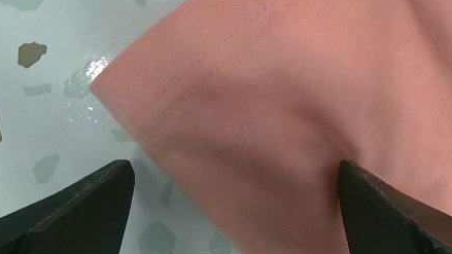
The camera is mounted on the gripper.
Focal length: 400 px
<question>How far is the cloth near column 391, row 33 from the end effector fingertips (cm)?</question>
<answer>7.7 cm.</answer>
